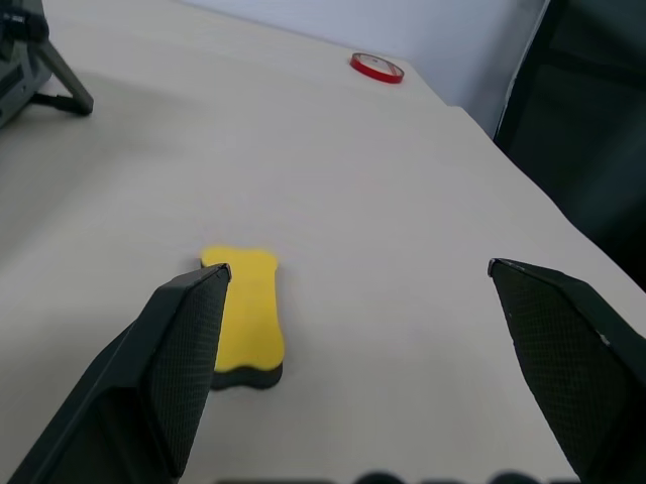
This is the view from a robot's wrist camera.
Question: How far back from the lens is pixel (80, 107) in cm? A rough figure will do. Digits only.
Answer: 26

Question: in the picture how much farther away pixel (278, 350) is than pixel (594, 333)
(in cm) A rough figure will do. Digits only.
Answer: 10

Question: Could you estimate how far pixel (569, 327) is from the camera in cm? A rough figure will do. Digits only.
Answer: 7

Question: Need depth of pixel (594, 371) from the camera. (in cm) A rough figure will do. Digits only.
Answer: 7

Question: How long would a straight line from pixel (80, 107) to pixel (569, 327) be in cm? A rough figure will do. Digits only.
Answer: 29

